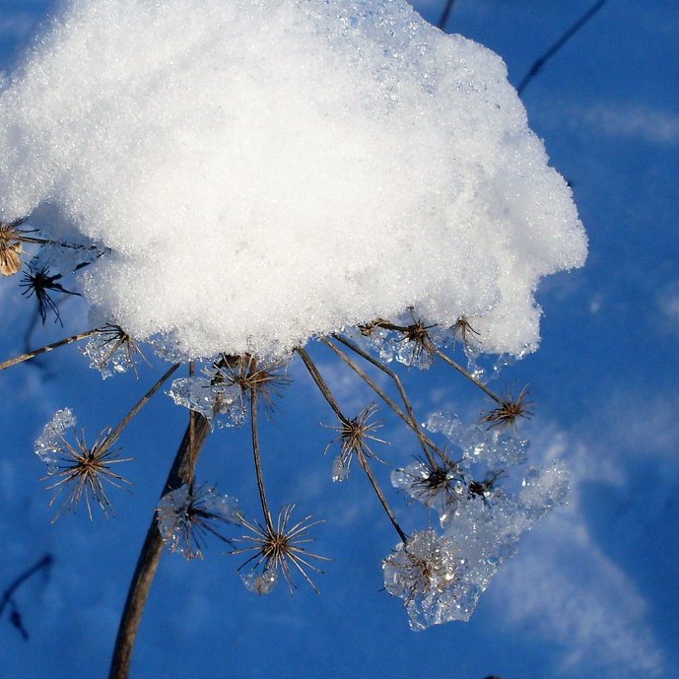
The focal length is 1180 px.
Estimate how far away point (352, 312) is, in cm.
17.8
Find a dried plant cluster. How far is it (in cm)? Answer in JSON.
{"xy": [240, 397], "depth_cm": 18.9}
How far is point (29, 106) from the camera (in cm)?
17.9
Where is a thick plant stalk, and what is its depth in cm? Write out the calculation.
Location: (154, 549)
Opposite edges: (112, 677), (199, 413)
Apparent size = √((199 - 112)² + (677 - 413)²) = 278 px
Real size ≈ 4.9 cm
Depth = focal length × real size / apparent size = 1180 × 4.9 / 278 = 20.8 cm
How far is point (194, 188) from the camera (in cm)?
17.3
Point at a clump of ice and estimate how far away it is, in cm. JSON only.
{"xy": [265, 155], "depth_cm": 17.4}
